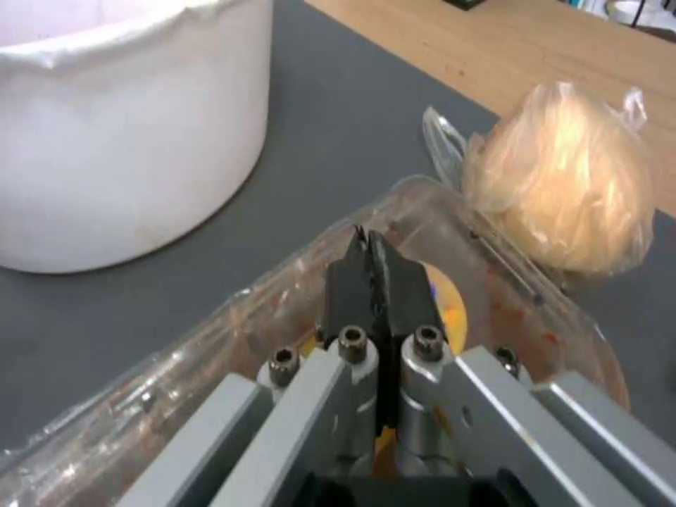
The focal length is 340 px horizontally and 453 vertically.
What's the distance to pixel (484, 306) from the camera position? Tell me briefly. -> 172 mm, roughly.
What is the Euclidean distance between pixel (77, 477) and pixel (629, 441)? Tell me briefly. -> Best guess: 176 mm.
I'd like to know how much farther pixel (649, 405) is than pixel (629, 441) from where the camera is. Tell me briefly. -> About 83 mm further away.
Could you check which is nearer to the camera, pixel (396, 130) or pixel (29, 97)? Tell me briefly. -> The nearer one is pixel (29, 97).
